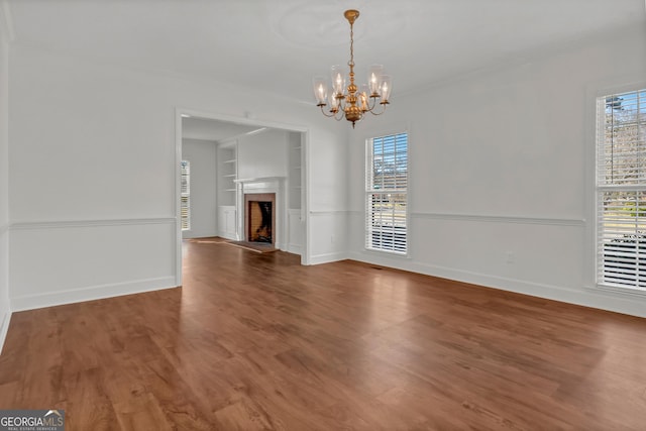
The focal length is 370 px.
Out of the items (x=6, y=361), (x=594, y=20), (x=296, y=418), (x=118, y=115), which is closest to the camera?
(x=296, y=418)

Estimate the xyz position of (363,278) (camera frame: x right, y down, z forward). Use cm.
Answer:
(56, 86, 504)

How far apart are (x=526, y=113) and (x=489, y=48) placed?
87 centimetres

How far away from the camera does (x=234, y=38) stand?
3557 mm

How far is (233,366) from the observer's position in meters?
2.41

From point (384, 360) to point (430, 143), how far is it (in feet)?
11.6

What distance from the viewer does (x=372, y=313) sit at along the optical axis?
11.6ft

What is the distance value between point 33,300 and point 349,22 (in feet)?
13.4

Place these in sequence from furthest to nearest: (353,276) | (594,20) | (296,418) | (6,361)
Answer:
(353,276)
(594,20)
(6,361)
(296,418)

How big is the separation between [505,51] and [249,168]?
614 centimetres

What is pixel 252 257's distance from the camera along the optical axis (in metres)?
6.84

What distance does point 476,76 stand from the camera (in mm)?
4594

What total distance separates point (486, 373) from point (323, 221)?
4.12 meters

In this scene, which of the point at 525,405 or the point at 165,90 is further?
the point at 165,90

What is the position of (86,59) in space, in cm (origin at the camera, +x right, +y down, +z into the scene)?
(-255, -169, 395)

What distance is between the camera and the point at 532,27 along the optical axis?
3387 mm

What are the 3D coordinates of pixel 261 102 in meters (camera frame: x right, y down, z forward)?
(-0.89, -1.64, 5.33)

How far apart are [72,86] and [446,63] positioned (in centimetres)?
414

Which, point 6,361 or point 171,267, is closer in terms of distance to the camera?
point 6,361

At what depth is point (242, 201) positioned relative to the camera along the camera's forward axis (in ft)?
29.9

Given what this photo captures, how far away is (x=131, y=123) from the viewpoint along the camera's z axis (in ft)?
13.9

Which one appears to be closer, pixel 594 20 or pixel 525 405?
pixel 525 405

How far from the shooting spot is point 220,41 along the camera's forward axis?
3.62m
